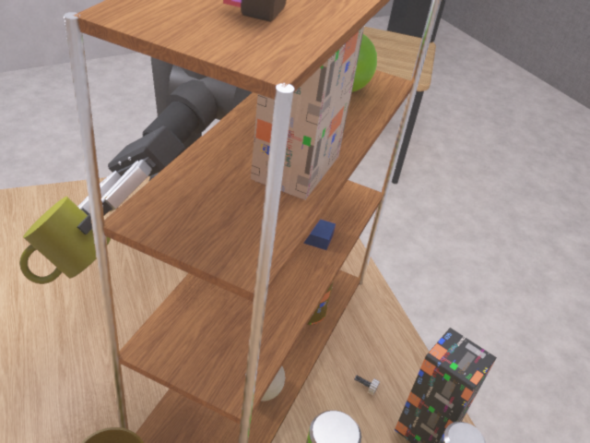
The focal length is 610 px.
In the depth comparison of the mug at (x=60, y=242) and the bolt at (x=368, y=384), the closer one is the mug.
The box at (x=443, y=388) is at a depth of 79.5 cm.
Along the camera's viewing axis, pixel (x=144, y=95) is 281.5 cm out.
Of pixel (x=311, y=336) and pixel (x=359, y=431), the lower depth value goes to pixel (x=359, y=431).
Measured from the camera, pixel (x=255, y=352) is 56.9 cm away.
